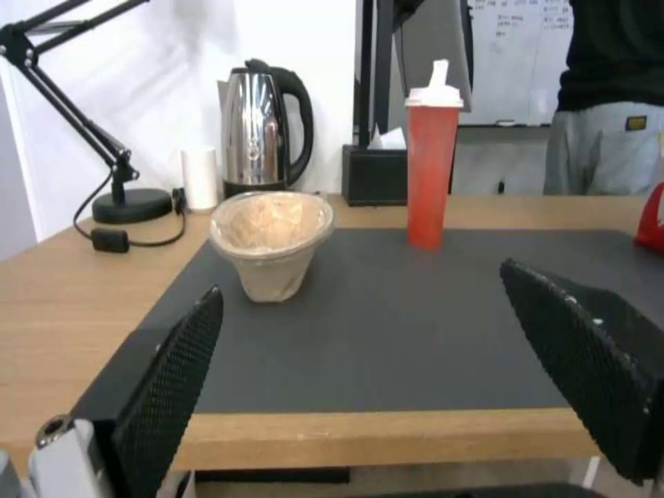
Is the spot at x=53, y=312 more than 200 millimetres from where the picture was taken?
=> yes
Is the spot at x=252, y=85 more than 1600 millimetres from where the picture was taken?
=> no
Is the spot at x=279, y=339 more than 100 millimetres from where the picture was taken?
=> yes
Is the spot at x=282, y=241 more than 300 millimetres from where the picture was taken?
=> yes
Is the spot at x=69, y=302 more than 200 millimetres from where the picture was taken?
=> yes
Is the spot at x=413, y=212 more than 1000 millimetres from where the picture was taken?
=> no
